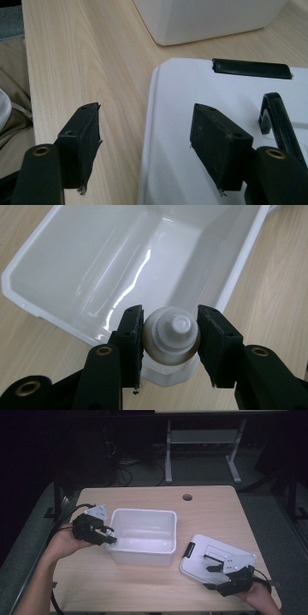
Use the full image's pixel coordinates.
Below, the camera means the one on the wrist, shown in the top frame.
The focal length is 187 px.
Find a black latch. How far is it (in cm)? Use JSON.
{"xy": [251, 69], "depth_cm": 17.3}
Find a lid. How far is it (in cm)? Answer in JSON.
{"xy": [186, 85], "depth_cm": 16.8}
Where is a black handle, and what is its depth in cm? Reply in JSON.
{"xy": [275, 112], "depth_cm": 11.0}
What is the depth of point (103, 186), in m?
0.15
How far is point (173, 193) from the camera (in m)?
0.12
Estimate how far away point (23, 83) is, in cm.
32.4
